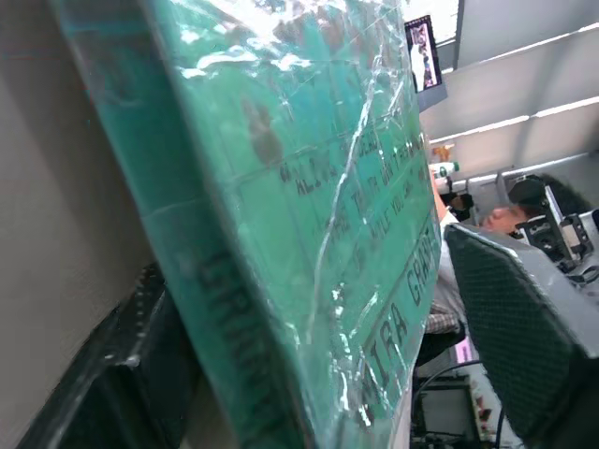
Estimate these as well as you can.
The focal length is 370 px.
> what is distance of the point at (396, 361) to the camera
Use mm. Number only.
111
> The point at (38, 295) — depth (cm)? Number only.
7.0
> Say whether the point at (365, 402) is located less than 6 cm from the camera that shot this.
no
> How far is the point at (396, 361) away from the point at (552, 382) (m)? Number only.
0.053
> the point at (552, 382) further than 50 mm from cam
yes
